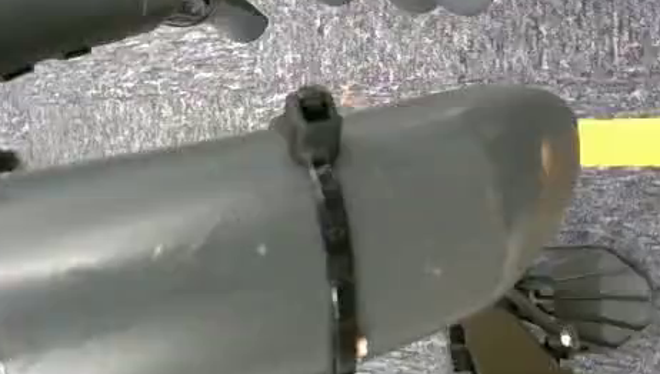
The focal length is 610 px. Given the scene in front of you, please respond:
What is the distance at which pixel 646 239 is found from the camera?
531mm

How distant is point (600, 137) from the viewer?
0.543 meters

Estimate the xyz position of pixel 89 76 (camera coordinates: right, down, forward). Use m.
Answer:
(-0.350, -0.162, 0.888)

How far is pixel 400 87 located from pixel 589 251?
245mm

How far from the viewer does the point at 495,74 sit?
58.7 centimetres

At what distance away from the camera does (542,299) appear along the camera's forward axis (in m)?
0.571

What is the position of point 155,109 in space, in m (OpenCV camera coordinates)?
(-0.237, -0.106, 0.830)

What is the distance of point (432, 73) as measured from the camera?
24.40 inches

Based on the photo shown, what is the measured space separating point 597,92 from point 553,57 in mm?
51

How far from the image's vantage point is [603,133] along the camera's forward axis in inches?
21.31

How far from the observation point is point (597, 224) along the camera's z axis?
55.0 cm

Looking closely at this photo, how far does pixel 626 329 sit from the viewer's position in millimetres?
541

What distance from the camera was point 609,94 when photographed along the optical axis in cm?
53.6

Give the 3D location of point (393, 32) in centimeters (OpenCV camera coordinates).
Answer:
(6.7, -16.4, 63.7)
